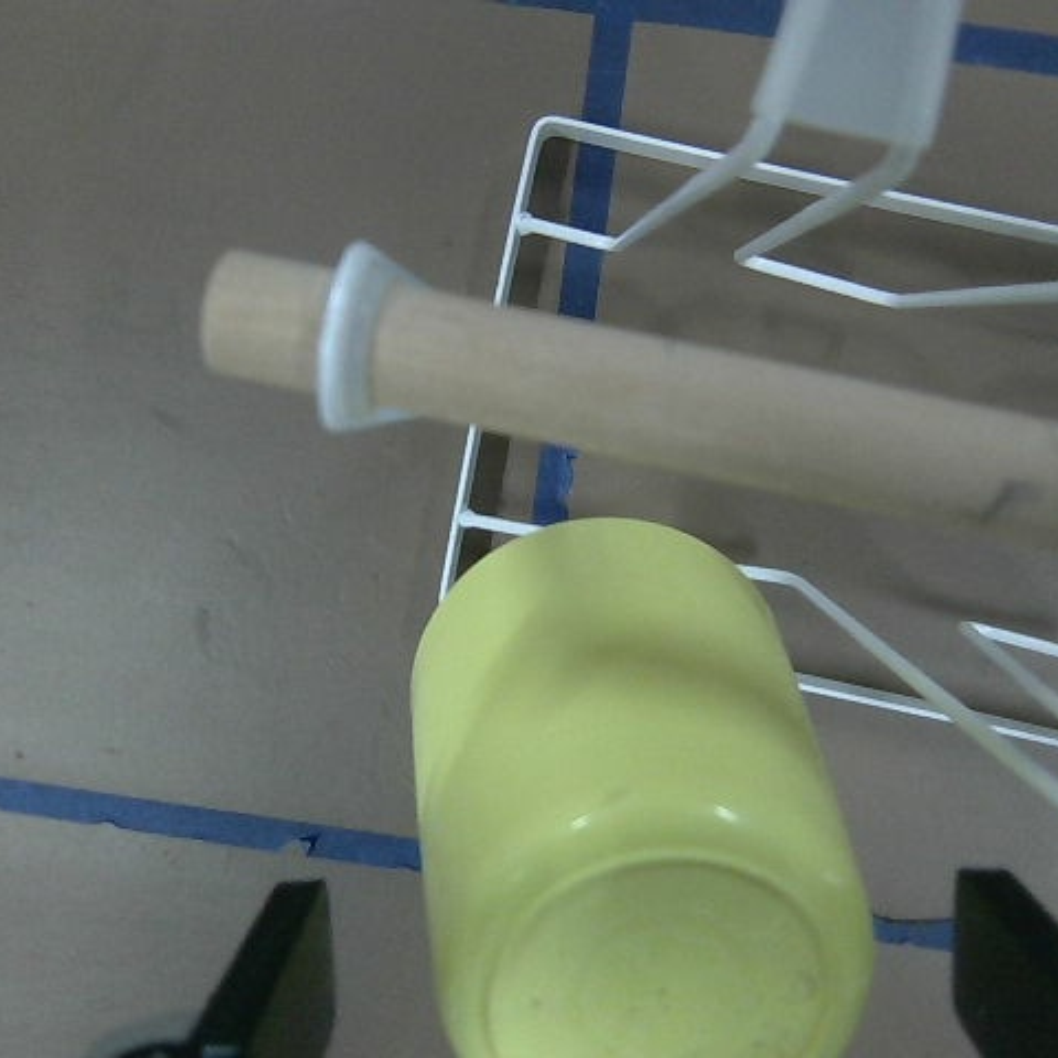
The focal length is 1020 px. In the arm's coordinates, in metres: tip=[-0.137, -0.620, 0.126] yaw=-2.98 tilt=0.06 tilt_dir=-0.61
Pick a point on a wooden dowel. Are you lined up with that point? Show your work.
Wooden dowel: pixel (732, 408)
Going straight down, the gripper lands at: (637, 905)
Error right in the picture ≈ 0.009 m
Error up in the picture ≈ 0.075 m
Picture right, in the arm's axes = (cos(yaw), sin(yaw)) = (cos(-2.98), sin(-2.98)) = (-0.987, -0.161)
Picture up, in the arm's axes = (-sin(yaw), cos(yaw)) = (0.161, -0.987)
Move = error right * picture right + error up * picture up = 0.009 * (-0.987, -0.161) + 0.075 * (0.161, -0.987) = (0.003, -0.075) m
Target = tip + move = (-0.137, -0.620) + (0.003, -0.075) = (-0.134, -0.695) m
Length of the move = sqrt(0.003^2 + (-0.075)^2) = 0.075 m
Lined up (within 0.02 m)? 0.075 >= 0.02, so no
